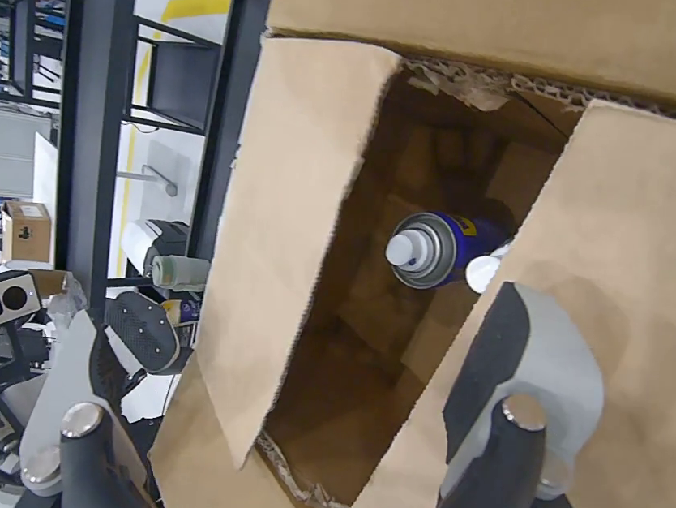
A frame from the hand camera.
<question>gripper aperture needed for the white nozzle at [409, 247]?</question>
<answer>2.5 centimeters.</answer>
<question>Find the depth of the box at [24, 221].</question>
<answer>150.5 centimeters.</answer>
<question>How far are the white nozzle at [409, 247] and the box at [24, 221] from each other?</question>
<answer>174.0 centimeters.</answer>
